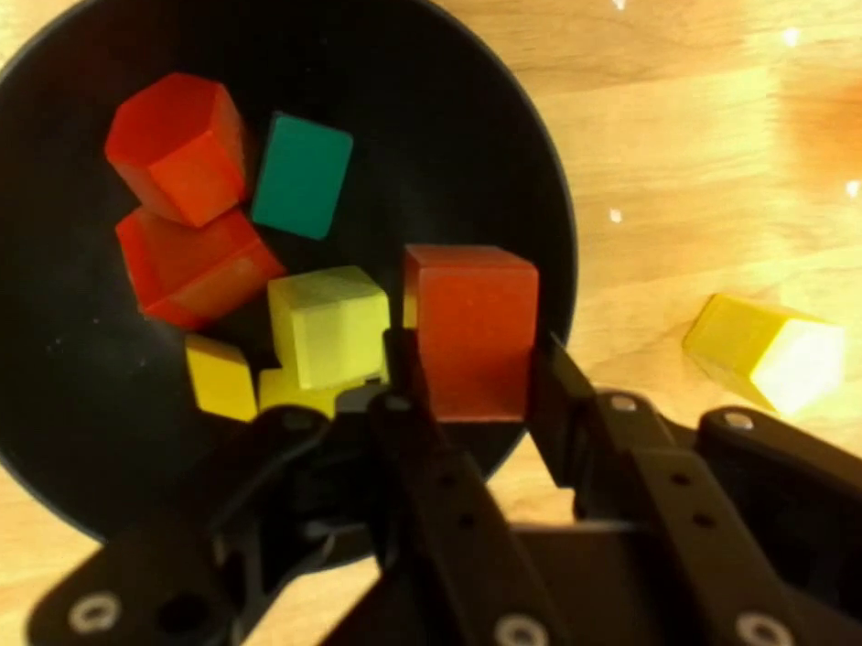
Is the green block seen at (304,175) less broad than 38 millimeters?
yep

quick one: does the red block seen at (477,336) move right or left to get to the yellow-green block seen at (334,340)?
left

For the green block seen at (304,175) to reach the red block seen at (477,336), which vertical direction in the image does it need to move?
down

